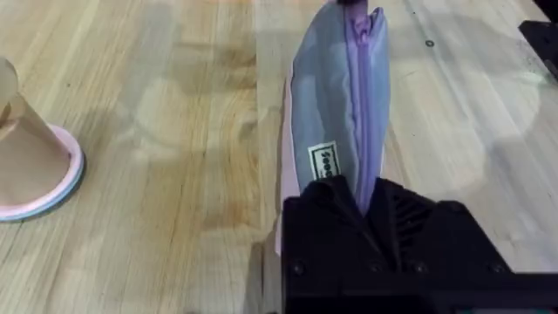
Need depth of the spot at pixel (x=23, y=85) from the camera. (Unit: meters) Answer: Approximately 0.291 meters.
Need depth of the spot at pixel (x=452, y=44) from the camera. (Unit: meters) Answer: Approximately 0.415 meters.
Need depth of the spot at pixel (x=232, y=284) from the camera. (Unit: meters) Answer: Approximately 0.221 meters.
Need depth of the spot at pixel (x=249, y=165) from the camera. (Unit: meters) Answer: Approximately 0.275 meters.
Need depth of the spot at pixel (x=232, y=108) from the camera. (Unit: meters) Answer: Approximately 0.308 meters.
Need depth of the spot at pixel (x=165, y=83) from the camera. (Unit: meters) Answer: Approximately 0.315 meters.
